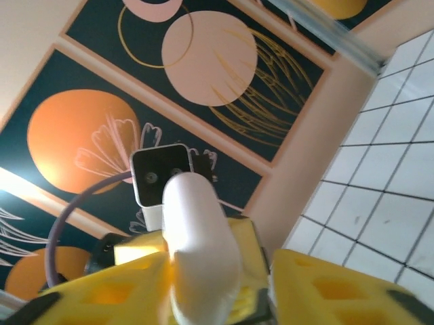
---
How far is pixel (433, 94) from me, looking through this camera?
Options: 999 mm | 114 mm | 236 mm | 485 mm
485 mm

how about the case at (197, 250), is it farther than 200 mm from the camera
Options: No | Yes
No

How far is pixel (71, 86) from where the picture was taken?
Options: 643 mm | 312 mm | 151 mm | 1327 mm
643 mm

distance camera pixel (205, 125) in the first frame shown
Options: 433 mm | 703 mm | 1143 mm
703 mm

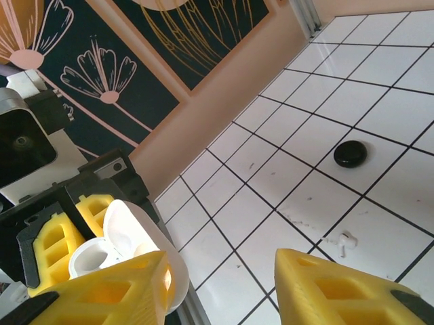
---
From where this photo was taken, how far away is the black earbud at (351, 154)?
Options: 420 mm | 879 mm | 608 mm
420 mm

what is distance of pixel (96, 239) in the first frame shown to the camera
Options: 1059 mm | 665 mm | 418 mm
665 mm

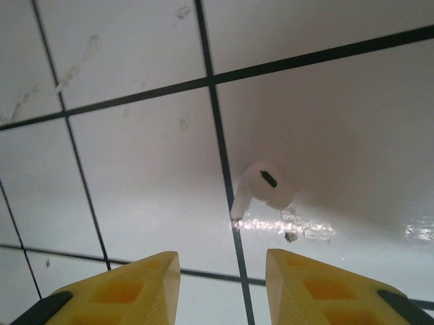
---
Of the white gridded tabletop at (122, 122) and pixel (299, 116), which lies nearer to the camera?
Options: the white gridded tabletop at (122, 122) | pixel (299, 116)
pixel (299, 116)

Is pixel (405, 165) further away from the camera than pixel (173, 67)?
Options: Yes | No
No

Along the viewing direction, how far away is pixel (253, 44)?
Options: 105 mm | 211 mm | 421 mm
105 mm

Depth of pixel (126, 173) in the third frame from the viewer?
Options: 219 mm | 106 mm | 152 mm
152 mm

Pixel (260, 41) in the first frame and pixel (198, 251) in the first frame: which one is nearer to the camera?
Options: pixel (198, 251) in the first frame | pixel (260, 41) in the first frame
pixel (198, 251) in the first frame

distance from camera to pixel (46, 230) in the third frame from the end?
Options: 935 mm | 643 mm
643 mm

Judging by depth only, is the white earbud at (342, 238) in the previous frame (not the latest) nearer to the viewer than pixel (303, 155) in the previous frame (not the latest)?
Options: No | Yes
Yes

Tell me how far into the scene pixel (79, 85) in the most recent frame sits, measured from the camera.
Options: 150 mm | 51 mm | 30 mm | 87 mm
150 mm

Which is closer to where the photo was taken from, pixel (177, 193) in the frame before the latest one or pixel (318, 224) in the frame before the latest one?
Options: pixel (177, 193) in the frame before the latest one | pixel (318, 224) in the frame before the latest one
pixel (318, 224) in the frame before the latest one

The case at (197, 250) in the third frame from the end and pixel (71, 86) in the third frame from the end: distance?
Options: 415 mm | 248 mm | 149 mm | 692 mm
692 mm

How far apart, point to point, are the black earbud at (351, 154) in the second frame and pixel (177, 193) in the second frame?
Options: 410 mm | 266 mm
410 mm

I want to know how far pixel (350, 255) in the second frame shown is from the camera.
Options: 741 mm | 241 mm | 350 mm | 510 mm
350 mm

